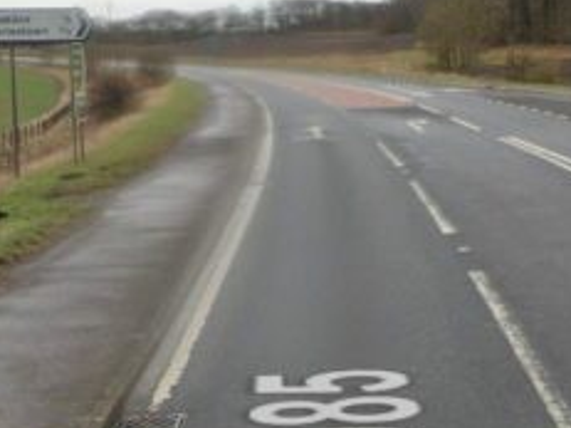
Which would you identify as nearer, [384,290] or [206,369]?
[206,369]

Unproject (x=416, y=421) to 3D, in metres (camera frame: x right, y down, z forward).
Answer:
(0.72, 1.14, 6.68)

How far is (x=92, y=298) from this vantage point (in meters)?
10.5

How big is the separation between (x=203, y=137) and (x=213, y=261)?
762 inches

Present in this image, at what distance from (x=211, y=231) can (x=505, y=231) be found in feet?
11.4

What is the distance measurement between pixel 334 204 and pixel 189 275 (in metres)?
5.46

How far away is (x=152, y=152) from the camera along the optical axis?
26.8 meters

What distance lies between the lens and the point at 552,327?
28.8ft

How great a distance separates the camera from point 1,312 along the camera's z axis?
1002cm

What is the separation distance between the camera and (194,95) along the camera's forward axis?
186 ft

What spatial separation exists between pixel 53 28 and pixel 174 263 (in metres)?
11.7

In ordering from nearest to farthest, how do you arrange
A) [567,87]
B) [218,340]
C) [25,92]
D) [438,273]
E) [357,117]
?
[218,340] → [438,273] → [357,117] → [567,87] → [25,92]

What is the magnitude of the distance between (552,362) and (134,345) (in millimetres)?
2933

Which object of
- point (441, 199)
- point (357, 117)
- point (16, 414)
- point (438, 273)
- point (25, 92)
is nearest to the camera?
point (16, 414)

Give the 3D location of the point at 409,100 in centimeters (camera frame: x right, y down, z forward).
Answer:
(476, -438, 4657)

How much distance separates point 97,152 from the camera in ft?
93.2

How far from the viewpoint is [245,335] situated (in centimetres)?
903

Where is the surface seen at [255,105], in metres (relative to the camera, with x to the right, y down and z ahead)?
(-1.13, -4.23, 47.45)

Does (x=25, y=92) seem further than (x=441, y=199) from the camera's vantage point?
Yes

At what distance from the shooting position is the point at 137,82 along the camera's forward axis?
64.4m

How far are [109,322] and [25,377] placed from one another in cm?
170

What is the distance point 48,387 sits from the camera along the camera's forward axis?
757 centimetres
